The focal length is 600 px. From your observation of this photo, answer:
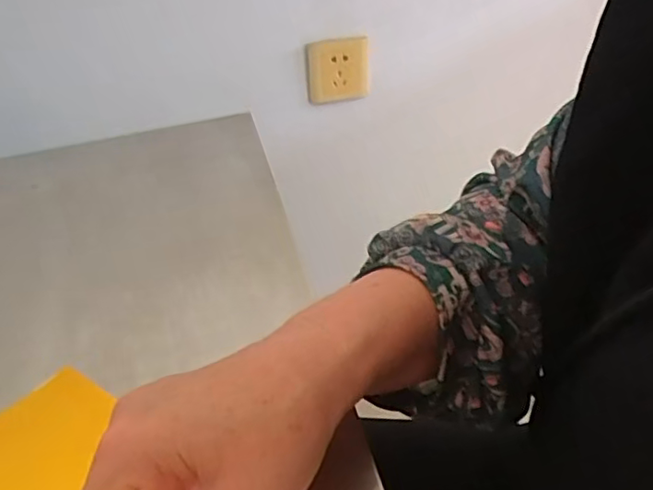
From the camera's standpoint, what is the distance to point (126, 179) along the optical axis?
48.4cm

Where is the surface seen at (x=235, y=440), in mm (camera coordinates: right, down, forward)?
(-32, 68, 211)

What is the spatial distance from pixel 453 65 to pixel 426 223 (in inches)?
25.26

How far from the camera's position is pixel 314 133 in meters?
0.896

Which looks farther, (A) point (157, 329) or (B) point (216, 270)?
(B) point (216, 270)

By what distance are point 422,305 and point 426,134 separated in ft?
2.341

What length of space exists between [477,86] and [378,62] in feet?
0.560

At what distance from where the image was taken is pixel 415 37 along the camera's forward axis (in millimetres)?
838

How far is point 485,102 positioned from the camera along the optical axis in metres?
0.940

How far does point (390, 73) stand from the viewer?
87.0cm

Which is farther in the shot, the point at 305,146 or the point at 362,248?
the point at 362,248

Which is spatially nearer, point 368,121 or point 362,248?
point 368,121

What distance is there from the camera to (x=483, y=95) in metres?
0.932

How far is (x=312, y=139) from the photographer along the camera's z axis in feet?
2.960

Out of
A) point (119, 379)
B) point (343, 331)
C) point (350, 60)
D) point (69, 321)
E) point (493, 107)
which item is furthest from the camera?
point (493, 107)

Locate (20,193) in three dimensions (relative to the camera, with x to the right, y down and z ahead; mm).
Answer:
(-241, -40, 477)

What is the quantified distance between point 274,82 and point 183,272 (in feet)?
1.638

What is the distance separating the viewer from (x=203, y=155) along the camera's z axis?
0.510 m

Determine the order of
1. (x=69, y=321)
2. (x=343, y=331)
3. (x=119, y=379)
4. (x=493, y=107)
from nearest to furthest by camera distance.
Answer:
(x=343, y=331) → (x=119, y=379) → (x=69, y=321) → (x=493, y=107)

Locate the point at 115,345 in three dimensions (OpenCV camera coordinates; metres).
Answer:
(-0.120, 0.057, 0.342)

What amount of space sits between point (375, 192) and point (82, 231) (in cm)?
61.6

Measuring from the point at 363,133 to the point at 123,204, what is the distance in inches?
20.92

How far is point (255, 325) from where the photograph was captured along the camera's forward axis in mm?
344
